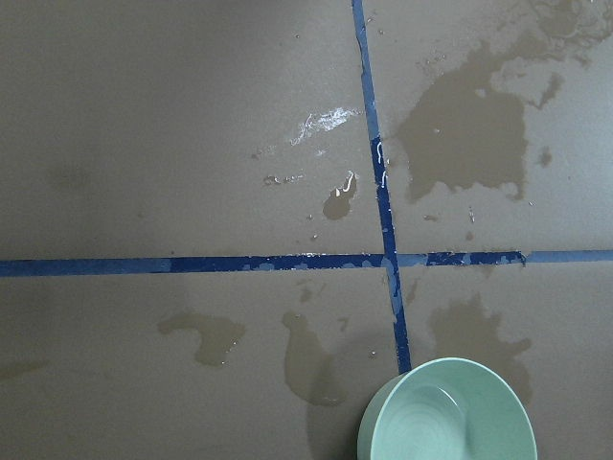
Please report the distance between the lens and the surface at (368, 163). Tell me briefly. Somewhere near 35.0 cm.
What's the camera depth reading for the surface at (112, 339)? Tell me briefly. Around 26.6 cm.
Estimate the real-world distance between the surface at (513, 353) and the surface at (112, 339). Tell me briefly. Around 29.3 cm.
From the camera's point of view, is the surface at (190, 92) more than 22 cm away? Yes
